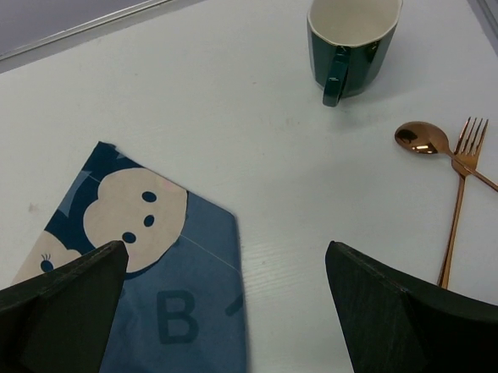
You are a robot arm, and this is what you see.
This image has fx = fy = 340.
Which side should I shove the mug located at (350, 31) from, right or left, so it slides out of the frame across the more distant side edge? Right.
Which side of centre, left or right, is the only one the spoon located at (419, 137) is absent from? Left.
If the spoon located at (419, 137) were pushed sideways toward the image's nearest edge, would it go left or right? Right.
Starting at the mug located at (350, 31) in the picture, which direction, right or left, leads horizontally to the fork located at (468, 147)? Right.
